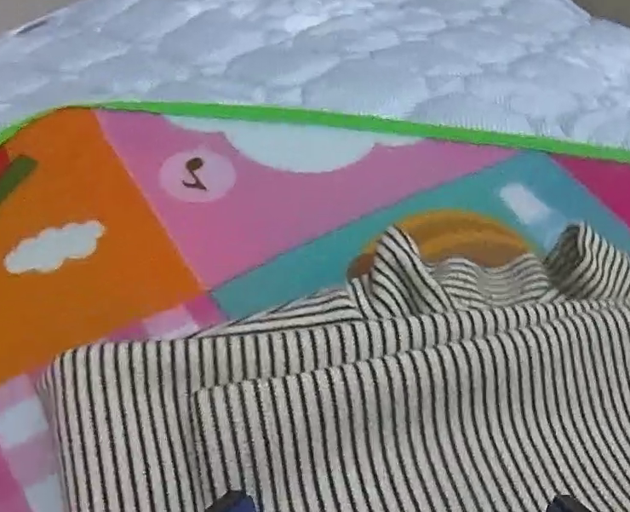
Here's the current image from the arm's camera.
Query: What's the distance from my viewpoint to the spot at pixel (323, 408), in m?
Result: Approximately 0.144m.
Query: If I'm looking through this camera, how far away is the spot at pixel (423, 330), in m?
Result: It's about 0.157m away.
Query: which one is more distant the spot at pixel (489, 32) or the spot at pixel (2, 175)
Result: The spot at pixel (489, 32) is the farther one.
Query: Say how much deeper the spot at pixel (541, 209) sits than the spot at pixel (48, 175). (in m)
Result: Around 0.055m deeper.
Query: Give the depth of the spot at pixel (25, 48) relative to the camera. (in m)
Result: It's 0.427m away.
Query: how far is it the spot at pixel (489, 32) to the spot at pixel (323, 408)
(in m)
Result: Around 0.423m.
